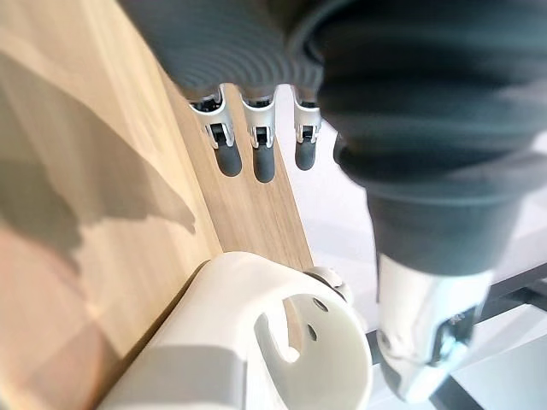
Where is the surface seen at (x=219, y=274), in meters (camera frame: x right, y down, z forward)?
(-0.028, 0.027, 0.114)

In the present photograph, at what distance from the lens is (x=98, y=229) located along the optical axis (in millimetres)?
73

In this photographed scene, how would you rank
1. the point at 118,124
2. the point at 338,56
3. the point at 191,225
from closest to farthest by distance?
1. the point at 338,56
2. the point at 118,124
3. the point at 191,225

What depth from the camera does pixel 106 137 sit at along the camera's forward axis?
9.1 cm

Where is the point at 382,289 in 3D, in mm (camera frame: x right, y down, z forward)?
(30, 23, 77)

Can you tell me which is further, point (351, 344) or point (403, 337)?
point (351, 344)

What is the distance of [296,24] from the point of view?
0.053 m

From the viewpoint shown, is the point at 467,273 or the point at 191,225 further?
the point at 191,225

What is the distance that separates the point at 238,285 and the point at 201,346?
3.0cm

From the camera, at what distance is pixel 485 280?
6.5 centimetres

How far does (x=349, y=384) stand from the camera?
0.413ft

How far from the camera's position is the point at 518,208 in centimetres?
5.5

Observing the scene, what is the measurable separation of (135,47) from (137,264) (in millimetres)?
129

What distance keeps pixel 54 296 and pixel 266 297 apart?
6.5cm

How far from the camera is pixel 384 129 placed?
5.1 cm

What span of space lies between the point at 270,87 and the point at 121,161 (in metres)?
0.061

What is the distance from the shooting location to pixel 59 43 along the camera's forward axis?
8.1 centimetres

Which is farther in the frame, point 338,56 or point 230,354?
point 230,354

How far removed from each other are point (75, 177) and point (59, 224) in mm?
16

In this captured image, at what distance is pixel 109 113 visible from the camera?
0.098 m

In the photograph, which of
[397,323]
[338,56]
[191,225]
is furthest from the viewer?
[191,225]

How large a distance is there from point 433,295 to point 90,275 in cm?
8.8

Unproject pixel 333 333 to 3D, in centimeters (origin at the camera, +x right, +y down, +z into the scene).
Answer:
(2.6, 6.1, 13.1)
